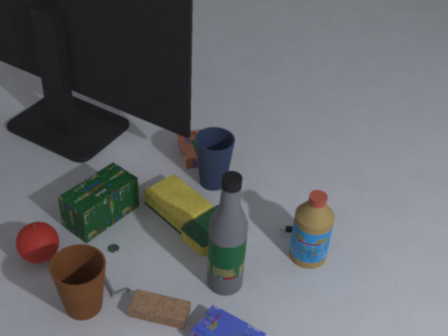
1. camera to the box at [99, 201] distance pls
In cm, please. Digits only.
111.2
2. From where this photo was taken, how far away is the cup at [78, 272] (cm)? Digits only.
102.8
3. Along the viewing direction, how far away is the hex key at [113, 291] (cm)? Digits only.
105.0
